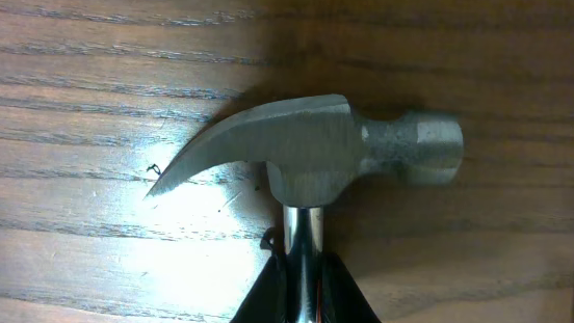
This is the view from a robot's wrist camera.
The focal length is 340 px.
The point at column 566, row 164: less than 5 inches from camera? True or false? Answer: True.
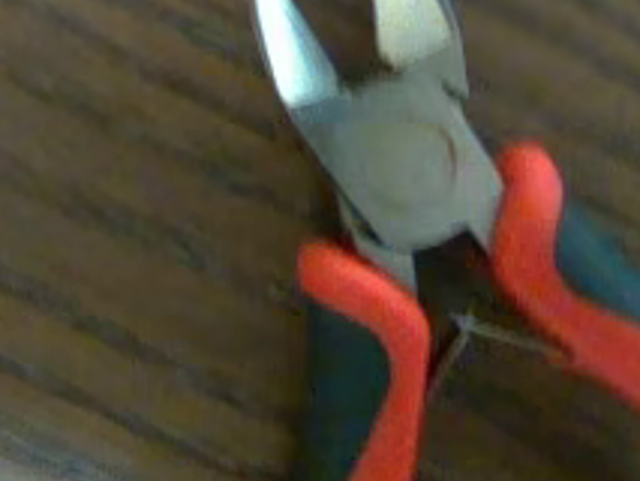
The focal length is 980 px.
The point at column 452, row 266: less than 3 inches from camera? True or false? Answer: False.
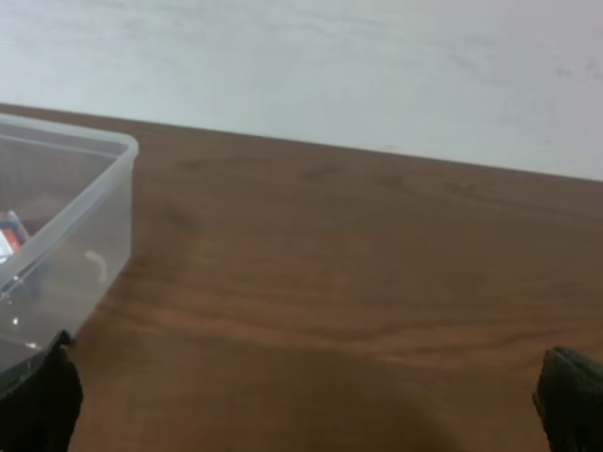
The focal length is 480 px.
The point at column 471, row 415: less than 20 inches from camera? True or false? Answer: True.
